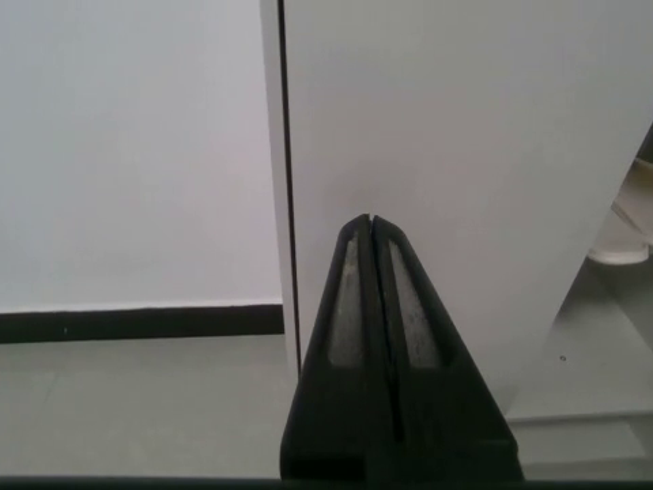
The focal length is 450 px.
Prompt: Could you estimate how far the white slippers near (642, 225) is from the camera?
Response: approx. 0.484 meters

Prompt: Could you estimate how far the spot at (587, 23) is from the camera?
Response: approx. 0.258 meters

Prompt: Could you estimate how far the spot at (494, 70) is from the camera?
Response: approx. 0.271 meters

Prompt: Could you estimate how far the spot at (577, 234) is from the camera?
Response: approx. 0.362 meters

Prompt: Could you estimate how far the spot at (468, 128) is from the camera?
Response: approx. 0.293 meters

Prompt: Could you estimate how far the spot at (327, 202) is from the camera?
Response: approx. 0.317 meters

